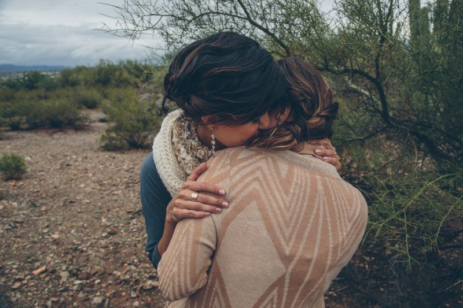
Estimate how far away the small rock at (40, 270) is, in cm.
320.1
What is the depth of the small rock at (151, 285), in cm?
311.5
